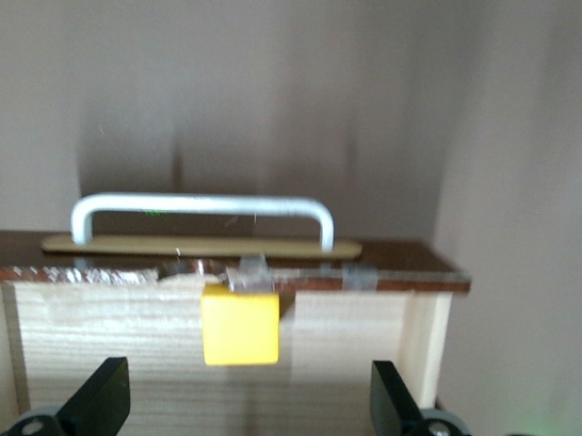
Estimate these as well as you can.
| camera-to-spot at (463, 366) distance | 48.6 cm |
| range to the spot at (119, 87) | 37.5 cm |
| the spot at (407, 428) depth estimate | 11.1 cm |
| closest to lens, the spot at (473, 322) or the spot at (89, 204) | The spot at (89, 204) |
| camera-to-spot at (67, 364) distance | 31.6 cm |
